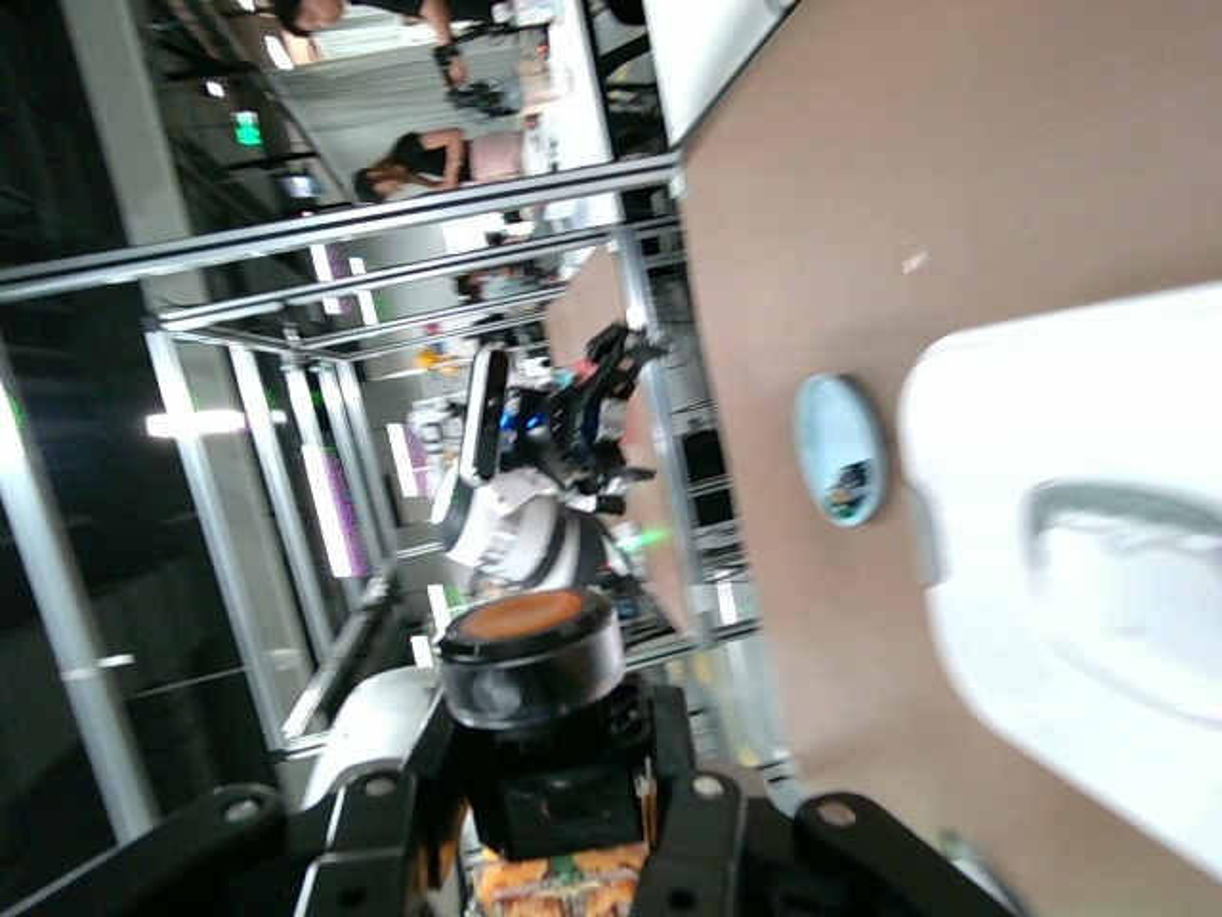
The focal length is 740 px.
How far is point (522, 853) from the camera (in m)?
0.14
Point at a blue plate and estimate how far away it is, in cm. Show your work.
Position in the image: (841, 449)
Endpoints: (824, 375), (858, 525)
Span in the image = sqrt((858 - 824)**2 + (525 - 375)**2) = 154 px
Physical span ~ 18.0 cm
Distance from the camera = focal length * physical span / span in the image = 740 * 18.0 / 154 = 86.5 cm
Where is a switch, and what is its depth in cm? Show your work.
Position in the image: (531, 660)
Endpoints: (442, 675), (622, 647)
Span in the image = sqrt((622 - 442)**2 + (675 - 647)**2) = 182 px
Physical span ~ 3.3 cm
Distance from the camera = focal length * physical span / span in the image = 740 * 3.3 / 182 = 13.4 cm
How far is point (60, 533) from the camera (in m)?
1.21
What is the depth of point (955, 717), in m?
0.78
